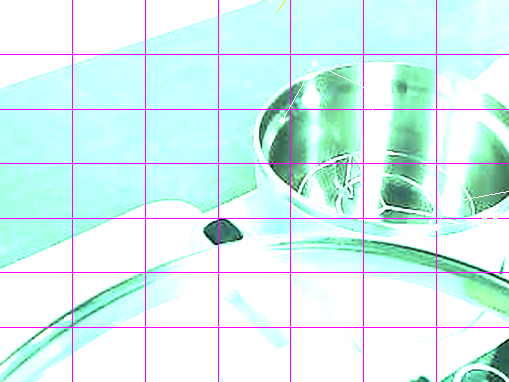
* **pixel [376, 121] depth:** 48.5 cm
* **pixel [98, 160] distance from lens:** 63.7 cm
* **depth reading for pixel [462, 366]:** 37.6 cm
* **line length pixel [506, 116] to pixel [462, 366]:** 15.5 cm
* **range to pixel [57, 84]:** 73.0 cm
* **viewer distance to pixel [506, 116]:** 43.8 cm
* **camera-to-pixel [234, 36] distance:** 79.0 cm
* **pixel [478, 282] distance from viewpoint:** 16.7 cm
